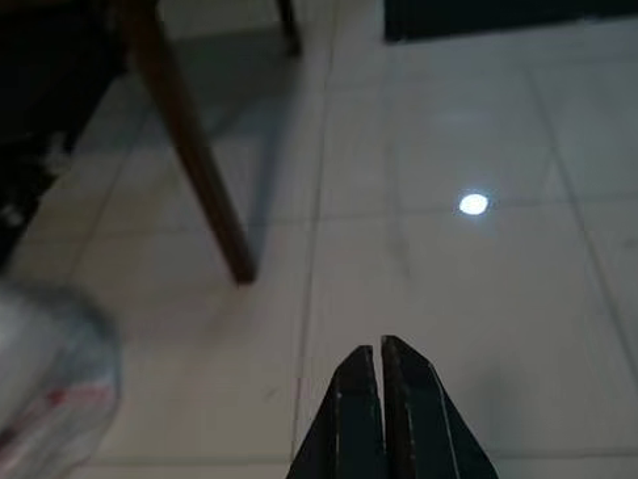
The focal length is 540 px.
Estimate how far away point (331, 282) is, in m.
1.063
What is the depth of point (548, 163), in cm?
119.3
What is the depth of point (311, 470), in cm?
7.0
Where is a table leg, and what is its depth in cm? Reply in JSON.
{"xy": [129, 15], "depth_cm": 69.3}
